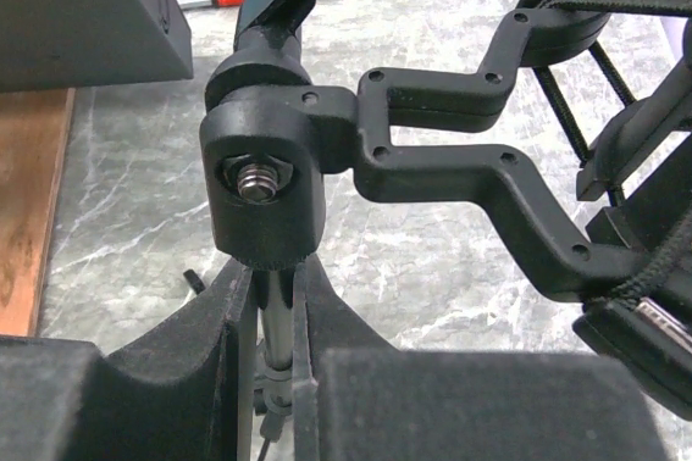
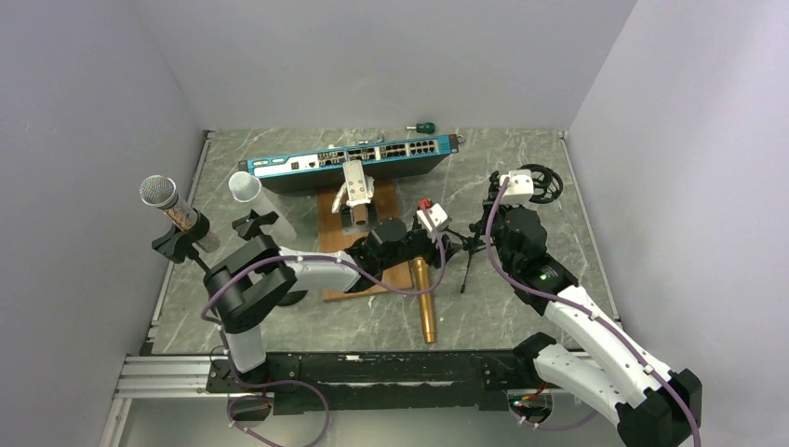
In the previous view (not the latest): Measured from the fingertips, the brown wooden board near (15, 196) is 327 mm away.
